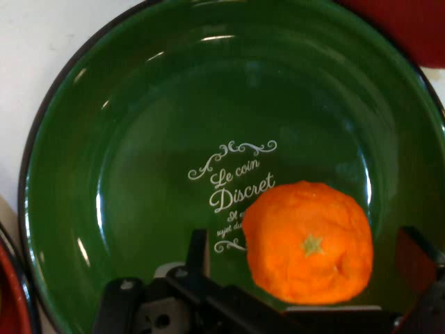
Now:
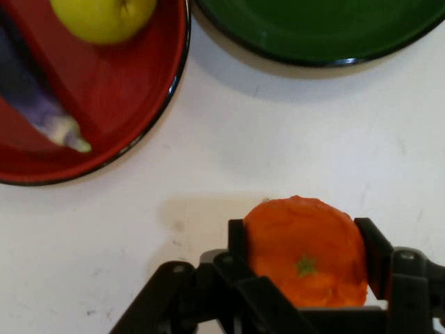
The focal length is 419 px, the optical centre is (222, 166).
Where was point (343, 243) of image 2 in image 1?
moved
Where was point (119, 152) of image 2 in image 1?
out of view
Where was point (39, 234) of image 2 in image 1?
out of view
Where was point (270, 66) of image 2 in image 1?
out of view
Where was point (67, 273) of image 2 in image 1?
out of view
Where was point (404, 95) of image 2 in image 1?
out of view
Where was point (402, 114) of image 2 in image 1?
out of view
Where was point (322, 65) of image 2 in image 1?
out of view
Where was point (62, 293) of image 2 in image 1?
out of view
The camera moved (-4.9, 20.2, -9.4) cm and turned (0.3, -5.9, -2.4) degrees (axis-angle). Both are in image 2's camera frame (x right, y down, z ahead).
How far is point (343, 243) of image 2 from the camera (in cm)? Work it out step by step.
In image 1: it moved, so can't triangulate
Estimated depth ≈ 15.6 cm
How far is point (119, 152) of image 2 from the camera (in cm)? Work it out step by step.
In image 1: out of view, so can't triangulate
Estimated depth ≈ 31.6 cm
